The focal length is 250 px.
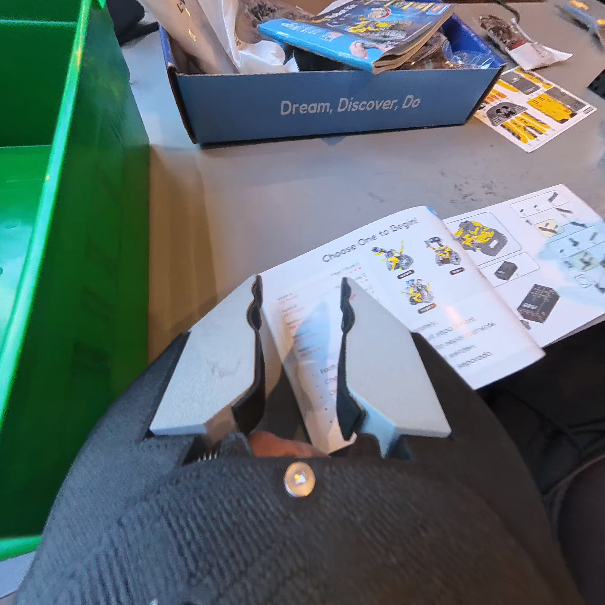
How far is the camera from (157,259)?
0.625 feet

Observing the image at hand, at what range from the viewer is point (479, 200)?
255 millimetres

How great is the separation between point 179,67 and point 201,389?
299mm

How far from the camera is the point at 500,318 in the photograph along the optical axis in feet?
0.521

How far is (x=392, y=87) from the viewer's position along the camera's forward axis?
24.3 cm

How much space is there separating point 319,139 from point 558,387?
38.4 cm

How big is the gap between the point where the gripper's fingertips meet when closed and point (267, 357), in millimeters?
59

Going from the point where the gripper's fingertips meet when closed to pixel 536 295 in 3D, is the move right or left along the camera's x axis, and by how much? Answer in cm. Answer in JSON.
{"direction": "right", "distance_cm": 19.4}

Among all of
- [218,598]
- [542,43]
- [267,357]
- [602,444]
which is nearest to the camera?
[218,598]

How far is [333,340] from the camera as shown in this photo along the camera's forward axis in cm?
17.8

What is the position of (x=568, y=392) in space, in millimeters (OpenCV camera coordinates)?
(299, 101, 285)

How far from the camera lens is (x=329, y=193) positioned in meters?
0.237

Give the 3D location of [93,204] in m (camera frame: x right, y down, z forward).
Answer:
(-0.092, -0.043, 0.111)

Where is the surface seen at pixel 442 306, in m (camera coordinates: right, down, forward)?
(0.089, 0.003, 0.162)

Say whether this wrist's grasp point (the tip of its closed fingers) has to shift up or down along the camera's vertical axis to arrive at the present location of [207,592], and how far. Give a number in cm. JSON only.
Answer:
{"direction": "down", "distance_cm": 5.8}

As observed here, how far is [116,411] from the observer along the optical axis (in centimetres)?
6.6

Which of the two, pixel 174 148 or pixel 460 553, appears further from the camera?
pixel 174 148

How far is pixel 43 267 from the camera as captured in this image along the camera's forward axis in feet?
0.248

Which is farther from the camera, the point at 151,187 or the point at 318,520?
the point at 151,187

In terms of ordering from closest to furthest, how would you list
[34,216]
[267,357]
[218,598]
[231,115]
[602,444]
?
[218,598]
[267,357]
[34,216]
[231,115]
[602,444]

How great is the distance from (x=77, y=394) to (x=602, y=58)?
2.681 ft

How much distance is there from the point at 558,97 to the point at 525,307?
1.253ft

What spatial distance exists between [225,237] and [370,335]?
15.7 cm

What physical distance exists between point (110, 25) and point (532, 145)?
0.425 metres

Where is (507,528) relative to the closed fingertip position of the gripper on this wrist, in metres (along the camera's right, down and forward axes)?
(0.038, 0.056, -0.106)

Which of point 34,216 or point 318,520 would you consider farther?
point 34,216

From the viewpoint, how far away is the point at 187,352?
0.083 metres
